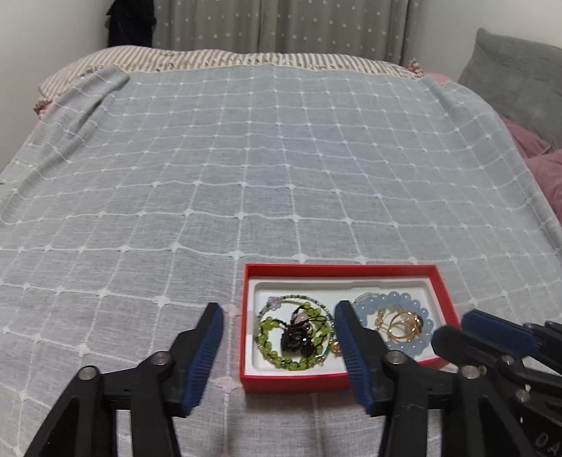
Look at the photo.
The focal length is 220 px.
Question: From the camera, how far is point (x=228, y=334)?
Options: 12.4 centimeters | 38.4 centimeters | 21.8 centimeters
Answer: 21.8 centimeters

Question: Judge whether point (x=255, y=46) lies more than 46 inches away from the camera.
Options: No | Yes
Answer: Yes

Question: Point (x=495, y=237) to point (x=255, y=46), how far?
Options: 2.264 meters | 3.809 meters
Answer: 2.264 meters

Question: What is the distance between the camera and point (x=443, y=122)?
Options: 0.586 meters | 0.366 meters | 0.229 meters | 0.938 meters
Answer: 0.586 meters

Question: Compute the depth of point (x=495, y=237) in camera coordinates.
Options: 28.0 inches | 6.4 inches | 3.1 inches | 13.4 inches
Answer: 13.4 inches

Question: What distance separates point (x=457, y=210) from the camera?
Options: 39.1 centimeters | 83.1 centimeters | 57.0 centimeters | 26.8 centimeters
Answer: 39.1 centimeters

